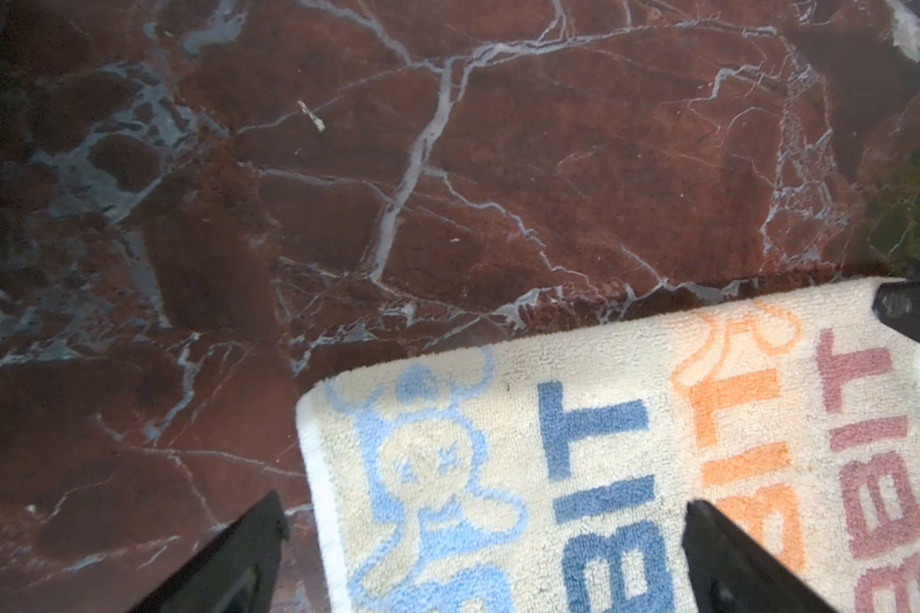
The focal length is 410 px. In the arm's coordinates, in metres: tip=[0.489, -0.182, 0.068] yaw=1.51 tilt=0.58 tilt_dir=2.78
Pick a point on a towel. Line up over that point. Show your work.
Towel: pixel (510, 469)
Spot straight below the gripper: (449, 459)
Gap right in the picture ≈ 0.022 m
Gap up in the picture ≈ -0.005 m
Picture right, in the arm's axes = (cos(yaw), sin(yaw)) = (cos(1.51), sin(1.51)) = (0.061, 0.998)
Picture up, in the arm's axes = (-sin(yaw), cos(yaw)) = (-0.998, 0.061)
Move = gap right · picture right + gap up · picture up = 0.022 · (0.061, 0.998) + (-0.005) · (-0.998, 0.061) = (0.006, 0.022) m
Target = tip + move = (0.489, -0.182) + (0.006, 0.022) = (0.495, -0.160) m
Length of the move = √(0.006² + 0.022²) = 0.023 m
Lined up before the move (within 0.02 m)? 0.023 ≥ 0.02, so no
